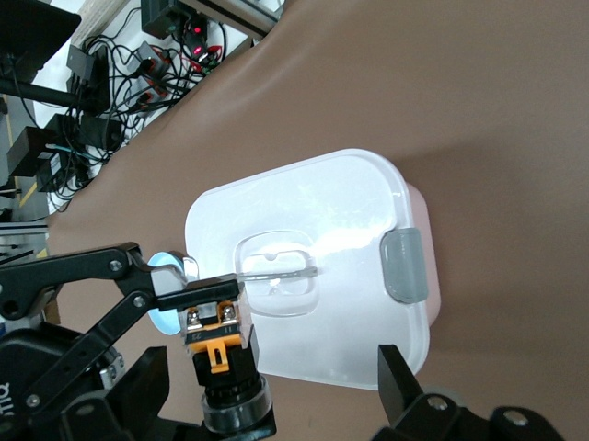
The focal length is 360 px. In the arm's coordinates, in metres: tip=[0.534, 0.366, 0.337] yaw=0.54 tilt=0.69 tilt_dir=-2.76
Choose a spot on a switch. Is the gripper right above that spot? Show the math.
Switch: pixel (221, 354)
Where the gripper would land: (415, 287)
Error right in the image ~ -0.025 m
Error up in the image ~ -0.004 m
Image right, in the arm's axes = (cos(yaw), sin(yaw)) = (cos(0.54), sin(0.54)) = (0.858, 0.514)
Image up, in the arm's axes = (-sin(yaw), cos(yaw)) = (-0.514, 0.858)
Move = error right * image right + error up * image up = -0.025 * (0.858, 0.514) + (-0.004) * (-0.514, 0.858) = (-0.019, -0.016) m
Goal = tip + move = (0.534, 0.366) + (-0.019, -0.016) = (0.515, 0.350) m
Length of the move = sqrt((-0.019)**2 + (-0.016)**2) = 0.025 m
Lined up (within 0.02 m)? 0.025 >= 0.02, so no
